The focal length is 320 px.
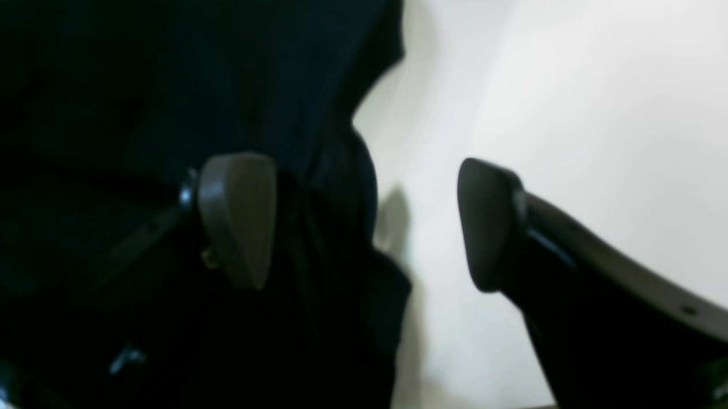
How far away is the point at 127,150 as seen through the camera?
0.117 m

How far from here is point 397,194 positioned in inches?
5.93

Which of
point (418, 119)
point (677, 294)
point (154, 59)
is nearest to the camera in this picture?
point (677, 294)

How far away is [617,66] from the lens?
0.583ft

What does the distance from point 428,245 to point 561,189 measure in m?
0.081

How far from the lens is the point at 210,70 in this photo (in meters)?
0.123

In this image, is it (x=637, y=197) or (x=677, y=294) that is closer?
(x=677, y=294)

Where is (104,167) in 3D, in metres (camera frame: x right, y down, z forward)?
(-0.095, -0.013, 0.115)

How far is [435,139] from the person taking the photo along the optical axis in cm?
15.5

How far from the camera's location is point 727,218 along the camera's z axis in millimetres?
192

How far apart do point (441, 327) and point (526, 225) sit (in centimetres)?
9.7

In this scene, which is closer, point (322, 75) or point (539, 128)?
point (322, 75)

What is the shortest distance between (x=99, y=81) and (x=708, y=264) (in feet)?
1.063

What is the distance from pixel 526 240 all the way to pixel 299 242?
0.260ft

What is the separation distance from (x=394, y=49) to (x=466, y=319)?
13.5cm

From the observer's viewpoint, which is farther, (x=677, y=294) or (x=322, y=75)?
(x=322, y=75)

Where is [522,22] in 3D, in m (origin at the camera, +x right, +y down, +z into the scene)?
(0.084, -0.096, 0.166)

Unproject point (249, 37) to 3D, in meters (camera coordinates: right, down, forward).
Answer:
(-0.045, -0.066, 0.124)

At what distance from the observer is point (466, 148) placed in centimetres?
15.8

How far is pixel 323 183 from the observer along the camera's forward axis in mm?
121

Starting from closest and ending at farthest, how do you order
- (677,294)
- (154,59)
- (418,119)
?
(677,294), (154,59), (418,119)

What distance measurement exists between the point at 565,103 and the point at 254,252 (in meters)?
0.175

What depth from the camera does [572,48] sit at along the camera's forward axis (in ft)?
0.564
